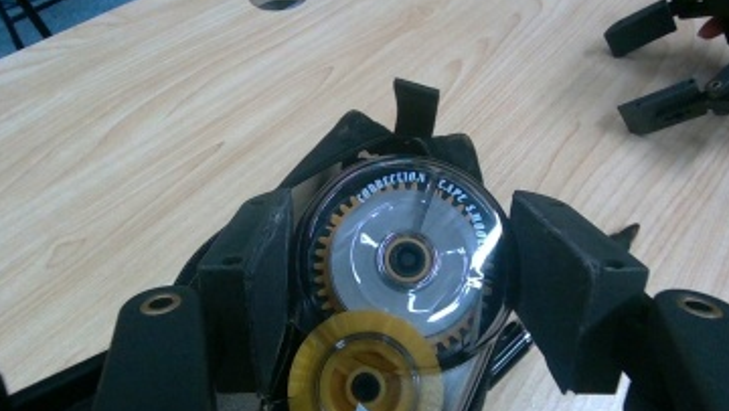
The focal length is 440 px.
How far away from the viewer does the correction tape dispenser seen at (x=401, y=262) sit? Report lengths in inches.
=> 3.6 in.
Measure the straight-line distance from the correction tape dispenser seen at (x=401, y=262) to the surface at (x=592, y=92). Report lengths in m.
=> 0.271 m.
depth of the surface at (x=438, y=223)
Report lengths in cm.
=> 9.3 cm.
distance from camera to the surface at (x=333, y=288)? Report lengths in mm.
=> 91 mm.
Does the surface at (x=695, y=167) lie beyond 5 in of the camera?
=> Yes.
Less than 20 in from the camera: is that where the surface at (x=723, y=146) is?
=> Yes.
